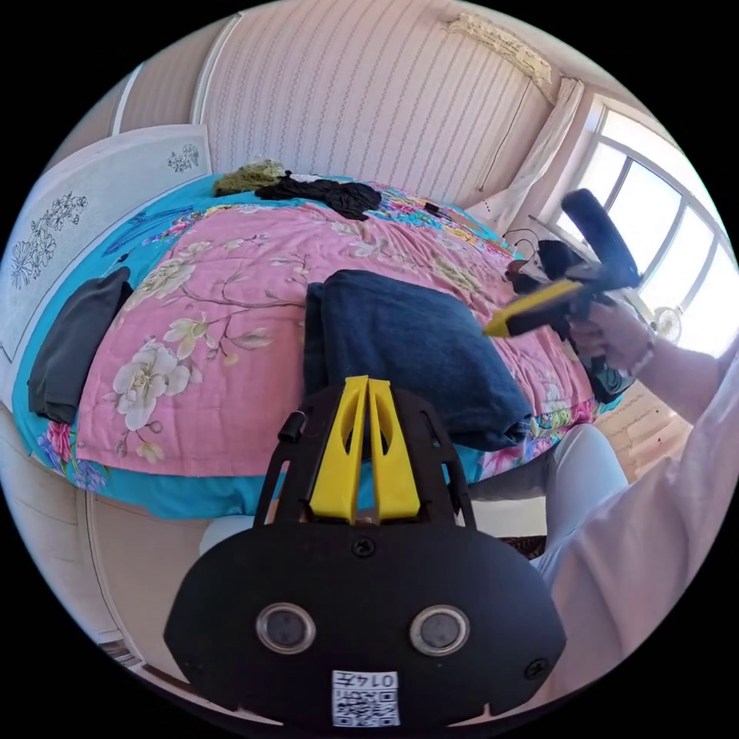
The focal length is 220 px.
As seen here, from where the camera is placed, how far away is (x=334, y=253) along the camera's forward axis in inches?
19.15

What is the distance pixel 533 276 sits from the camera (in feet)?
2.08

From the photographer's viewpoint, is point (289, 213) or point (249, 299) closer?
point (249, 299)

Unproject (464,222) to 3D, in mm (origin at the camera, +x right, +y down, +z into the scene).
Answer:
(676, -1155, 1287)

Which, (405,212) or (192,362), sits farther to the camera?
(405,212)

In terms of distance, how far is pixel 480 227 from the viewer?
4.552 ft

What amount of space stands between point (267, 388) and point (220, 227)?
592 mm

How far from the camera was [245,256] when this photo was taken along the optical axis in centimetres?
38.7

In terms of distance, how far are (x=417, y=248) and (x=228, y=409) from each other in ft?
2.29

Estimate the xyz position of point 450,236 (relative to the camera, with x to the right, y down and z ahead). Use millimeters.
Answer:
(364, -665, 862)

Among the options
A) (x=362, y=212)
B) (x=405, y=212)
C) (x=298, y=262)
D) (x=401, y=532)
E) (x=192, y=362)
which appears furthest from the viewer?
(x=405, y=212)

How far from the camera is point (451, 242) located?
76.1 cm

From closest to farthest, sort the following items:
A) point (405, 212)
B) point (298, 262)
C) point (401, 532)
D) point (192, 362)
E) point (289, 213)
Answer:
point (401, 532) < point (192, 362) < point (298, 262) < point (289, 213) < point (405, 212)

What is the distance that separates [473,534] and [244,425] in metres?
0.26

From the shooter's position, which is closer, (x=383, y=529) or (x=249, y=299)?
(x=383, y=529)

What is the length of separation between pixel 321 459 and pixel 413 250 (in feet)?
2.33

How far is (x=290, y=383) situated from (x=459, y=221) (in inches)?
65.25

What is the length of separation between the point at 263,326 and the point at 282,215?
0.51 meters

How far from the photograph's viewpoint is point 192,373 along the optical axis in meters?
0.23

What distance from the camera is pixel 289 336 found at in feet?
0.99

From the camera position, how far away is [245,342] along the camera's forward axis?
0.898 ft

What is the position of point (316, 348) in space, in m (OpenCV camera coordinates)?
(-0.073, -0.037, 0.270)

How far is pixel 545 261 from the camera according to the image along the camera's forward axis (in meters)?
0.59
